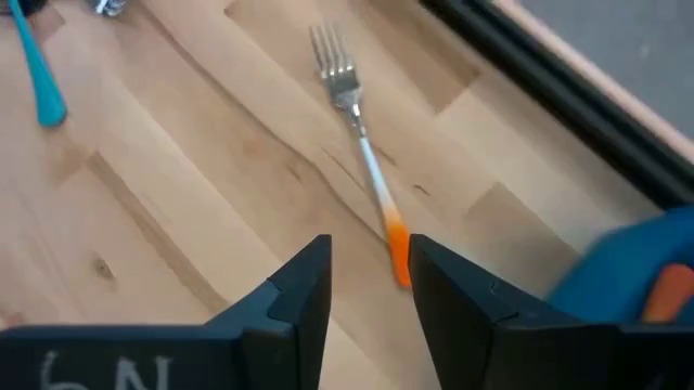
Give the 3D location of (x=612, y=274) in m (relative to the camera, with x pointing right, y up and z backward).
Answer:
(0.126, -0.038, -0.164)

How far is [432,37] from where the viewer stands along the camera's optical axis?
23.5 cm

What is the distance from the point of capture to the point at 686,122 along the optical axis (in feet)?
0.714

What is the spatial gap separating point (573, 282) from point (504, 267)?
0.035 meters

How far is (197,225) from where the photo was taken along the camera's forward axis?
234 mm

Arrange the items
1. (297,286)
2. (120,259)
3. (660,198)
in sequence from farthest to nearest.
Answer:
(120,259)
(660,198)
(297,286)

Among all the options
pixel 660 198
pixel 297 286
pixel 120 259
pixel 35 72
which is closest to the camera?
pixel 297 286

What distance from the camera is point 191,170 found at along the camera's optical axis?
240 millimetres

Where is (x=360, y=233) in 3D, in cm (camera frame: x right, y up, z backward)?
(1.0, -2.4, -22.2)

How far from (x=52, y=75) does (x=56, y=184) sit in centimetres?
8.5

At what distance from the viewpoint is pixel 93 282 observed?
0.235 meters

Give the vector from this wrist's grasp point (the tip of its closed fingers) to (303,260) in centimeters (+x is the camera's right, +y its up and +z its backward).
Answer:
(-2.0, 0.3, 2.5)

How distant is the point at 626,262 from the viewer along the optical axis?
15.8cm

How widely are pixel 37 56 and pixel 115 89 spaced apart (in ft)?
0.236

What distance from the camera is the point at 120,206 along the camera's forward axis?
0.791 ft

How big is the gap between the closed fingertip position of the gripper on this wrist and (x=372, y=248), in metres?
0.112

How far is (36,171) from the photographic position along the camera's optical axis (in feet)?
0.825

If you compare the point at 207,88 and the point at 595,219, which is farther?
the point at 207,88

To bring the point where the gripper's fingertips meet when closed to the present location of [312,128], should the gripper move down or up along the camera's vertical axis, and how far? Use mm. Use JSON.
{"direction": "up", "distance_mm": 63}

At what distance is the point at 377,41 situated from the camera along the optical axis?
0.782 feet

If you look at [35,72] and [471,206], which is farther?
[35,72]

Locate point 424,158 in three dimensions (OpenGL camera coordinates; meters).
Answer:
(0.051, 0.023, -0.225)

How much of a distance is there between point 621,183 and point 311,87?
0.662ft

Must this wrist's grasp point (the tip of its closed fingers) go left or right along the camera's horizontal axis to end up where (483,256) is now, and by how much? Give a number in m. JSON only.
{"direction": "right", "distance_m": 0.074}

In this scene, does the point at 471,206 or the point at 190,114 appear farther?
the point at 190,114

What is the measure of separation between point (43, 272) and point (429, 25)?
31.3 cm

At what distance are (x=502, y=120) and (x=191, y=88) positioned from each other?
0.212m
